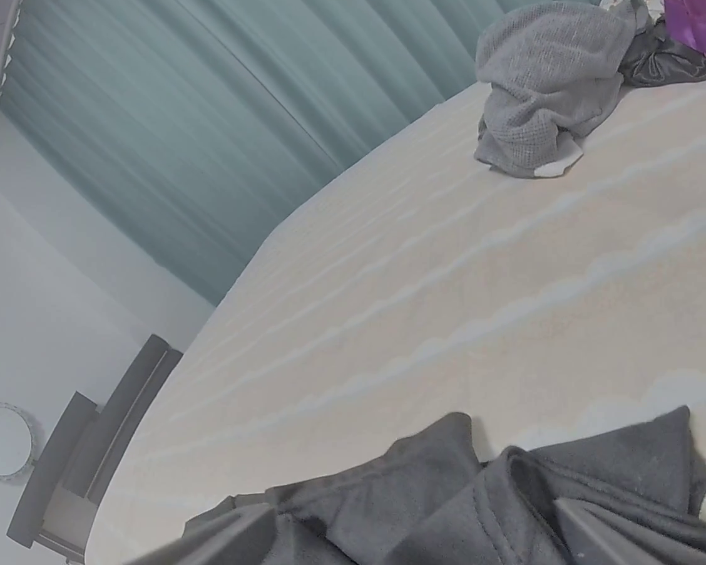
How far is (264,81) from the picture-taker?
1.44 m

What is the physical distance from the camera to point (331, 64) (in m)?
1.34

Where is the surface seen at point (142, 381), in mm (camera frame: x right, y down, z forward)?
(-1493, 620, 2026)

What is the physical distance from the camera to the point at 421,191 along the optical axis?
16.54 inches

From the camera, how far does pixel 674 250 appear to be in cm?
11.0

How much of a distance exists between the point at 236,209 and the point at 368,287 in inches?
72.21

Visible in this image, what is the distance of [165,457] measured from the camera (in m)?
0.44

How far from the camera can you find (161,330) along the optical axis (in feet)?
7.37

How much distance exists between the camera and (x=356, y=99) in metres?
1.41

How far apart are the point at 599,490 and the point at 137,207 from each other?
2.62 meters

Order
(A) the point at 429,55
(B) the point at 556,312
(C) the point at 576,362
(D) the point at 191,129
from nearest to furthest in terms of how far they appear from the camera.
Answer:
(C) the point at 576,362 < (B) the point at 556,312 < (A) the point at 429,55 < (D) the point at 191,129

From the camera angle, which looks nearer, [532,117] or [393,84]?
[532,117]

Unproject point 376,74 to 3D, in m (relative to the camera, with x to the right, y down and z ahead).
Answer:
(0.074, -0.901, 1.324)

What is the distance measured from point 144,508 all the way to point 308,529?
428 millimetres

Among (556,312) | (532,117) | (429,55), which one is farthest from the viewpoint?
(429,55)

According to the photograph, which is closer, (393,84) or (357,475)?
(357,475)

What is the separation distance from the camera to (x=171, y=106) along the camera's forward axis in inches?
62.56

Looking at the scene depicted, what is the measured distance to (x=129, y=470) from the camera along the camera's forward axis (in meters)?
0.58

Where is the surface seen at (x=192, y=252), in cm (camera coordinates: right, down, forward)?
(-114.1, -23.7, 226.4)

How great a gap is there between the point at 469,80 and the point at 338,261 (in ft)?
4.07

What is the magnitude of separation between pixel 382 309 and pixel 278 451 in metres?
0.14

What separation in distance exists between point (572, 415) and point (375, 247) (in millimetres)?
303

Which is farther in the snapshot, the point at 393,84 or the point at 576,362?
the point at 393,84
